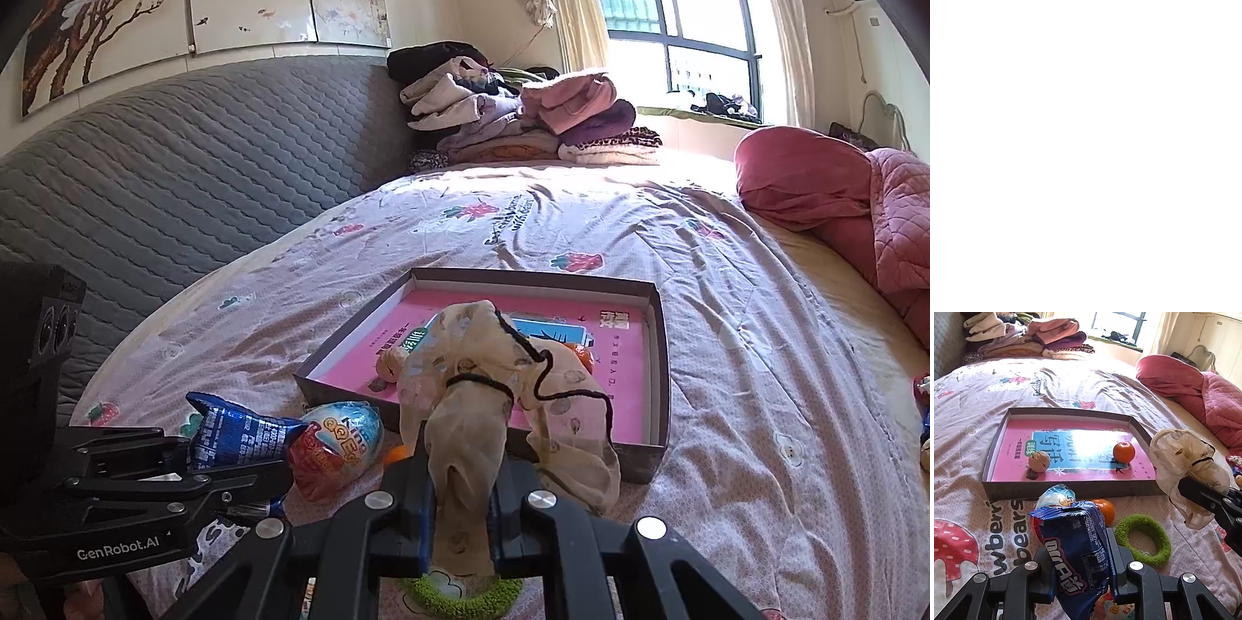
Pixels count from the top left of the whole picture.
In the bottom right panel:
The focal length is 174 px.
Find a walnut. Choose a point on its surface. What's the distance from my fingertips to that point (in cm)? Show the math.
Where the fingertips would meet: pixel (1085, 532), depth ≈ 13.1 cm
Walnut: pixel (1039, 461), depth ≈ 24.3 cm
Ahead = object depth - fingertip depth = 24.3 - 13.1 = 11.2 cm
Right of the fingertips ≈ -6.6 cm
Down from the fingertips ≈ -7.2 cm
Total distance = sqrt(ahead^2 + right^2 + down^2) = sqrt(11.2^2 + (-6.6)^2 + (-7.2)^2) = 14.9 cm
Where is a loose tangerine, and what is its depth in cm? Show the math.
Location: (1107, 510)
Edge pixels: (1100, 499), (1113, 521)
Span in pixels = sqrt((1113 - 1100)^2 + (521 - 499)^2) = 26 px
Real span ≈ 3.2 cm
Depth = focal length * real span / span in pixels = 174 * 3.2 / 26 = 21.4 cm
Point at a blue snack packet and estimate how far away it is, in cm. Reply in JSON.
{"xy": [1079, 554], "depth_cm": 8.0}
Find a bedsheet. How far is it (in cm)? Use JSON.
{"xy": [948, 452], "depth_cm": 24.3}
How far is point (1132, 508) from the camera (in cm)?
24.9
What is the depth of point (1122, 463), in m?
0.313
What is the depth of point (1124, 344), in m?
2.132
